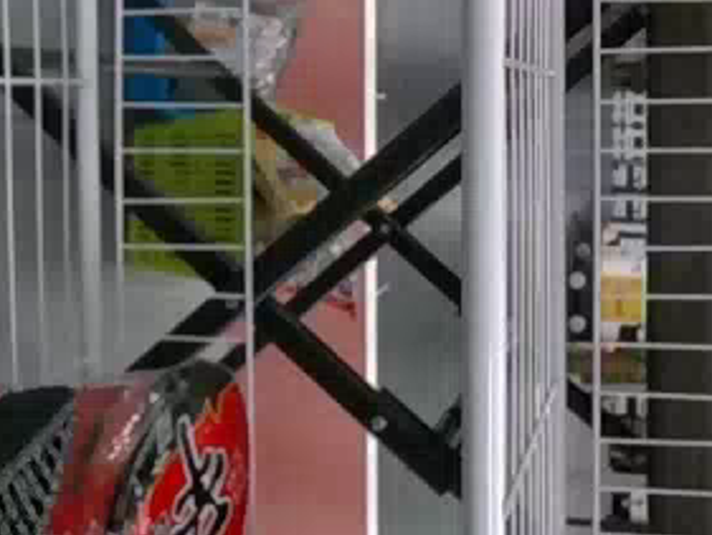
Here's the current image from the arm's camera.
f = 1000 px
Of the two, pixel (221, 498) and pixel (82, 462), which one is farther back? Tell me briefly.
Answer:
Farther: pixel (221, 498)
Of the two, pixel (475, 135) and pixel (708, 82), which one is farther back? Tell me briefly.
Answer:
Farther: pixel (708, 82)
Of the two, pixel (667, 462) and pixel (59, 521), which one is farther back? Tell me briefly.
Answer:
Farther: pixel (667, 462)
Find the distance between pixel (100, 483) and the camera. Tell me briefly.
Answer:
Roughly 43.9 cm.
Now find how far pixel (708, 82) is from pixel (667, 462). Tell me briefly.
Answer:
Around 20.4 cm.
